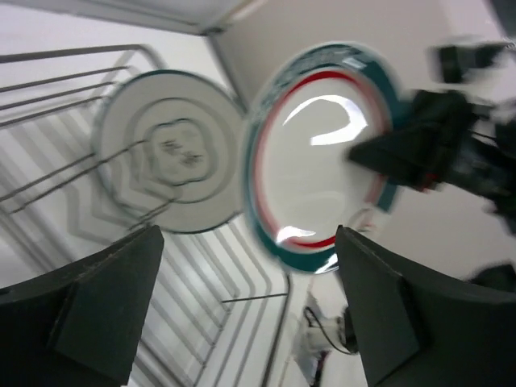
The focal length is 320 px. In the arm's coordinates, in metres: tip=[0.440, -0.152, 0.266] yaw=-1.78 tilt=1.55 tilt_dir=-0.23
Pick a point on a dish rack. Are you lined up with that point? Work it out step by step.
Dish rack: at (218, 310)
Going straight down, the gripper lands at: (10, 328)
Offset right in the image ≈ 0.269 m
Offset up in the image ≈ 0.089 m
Image right, in the arm's axes = (cos(yaw), sin(yaw)) = (cos(-1.78), sin(-1.78)) = (-0.208, -0.978)
Image up, in the arm's axes = (-sin(yaw), cos(yaw)) = (0.978, -0.208)
Move = offset right × image right + offset up × image up = 0.269 × (-0.208, -0.978) + 0.089 × (0.978, -0.208) = (0.031, -0.282) m
Goal = tip + move = (0.440, -0.152) + (0.031, -0.282) = (0.471, -0.434) m
Length of the move = √(0.031² + (-0.282)²) = 0.284 m
Lined up (within 0.02 m)? 0.284 ≥ 0.02, so no
